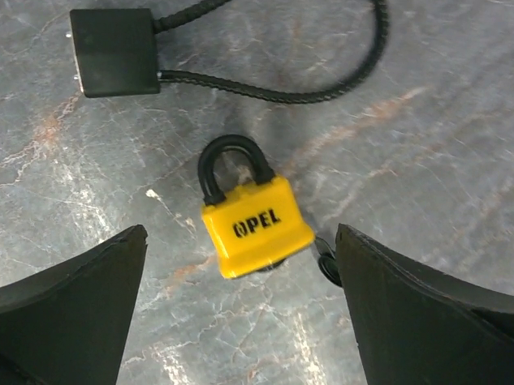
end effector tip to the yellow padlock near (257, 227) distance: 1.5cm.
